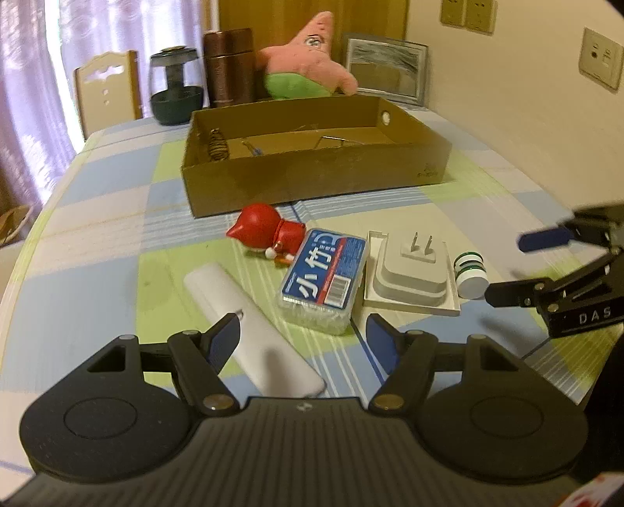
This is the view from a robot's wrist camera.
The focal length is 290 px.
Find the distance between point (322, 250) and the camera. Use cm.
23.6
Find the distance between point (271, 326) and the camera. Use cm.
21.0
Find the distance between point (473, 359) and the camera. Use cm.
7.2
